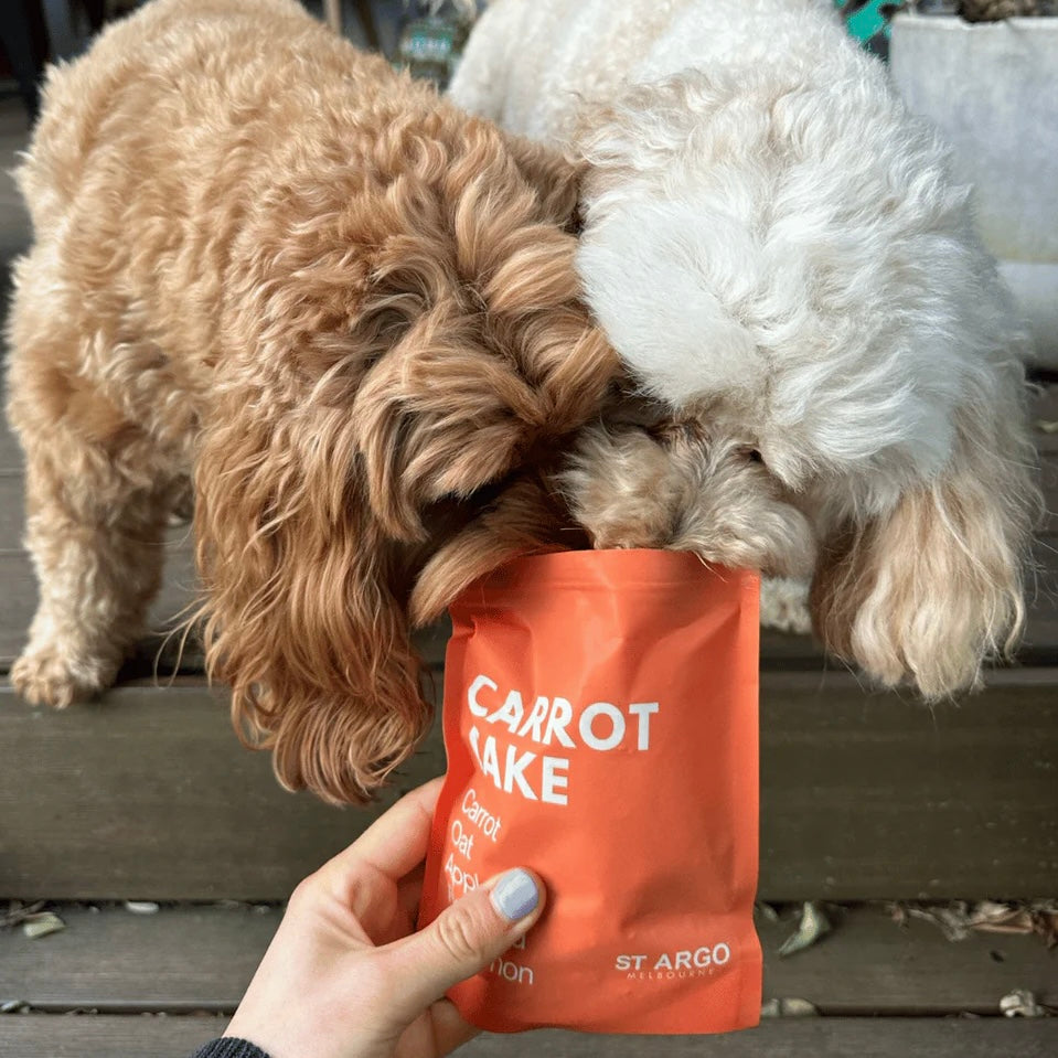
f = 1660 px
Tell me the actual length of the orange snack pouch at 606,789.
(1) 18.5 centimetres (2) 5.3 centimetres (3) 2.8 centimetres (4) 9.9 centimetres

(1) 18.5 centimetres

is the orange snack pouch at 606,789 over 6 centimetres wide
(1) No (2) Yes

(2) Yes

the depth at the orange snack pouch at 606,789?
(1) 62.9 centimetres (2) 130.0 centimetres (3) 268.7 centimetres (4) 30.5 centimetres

(1) 62.9 centimetres

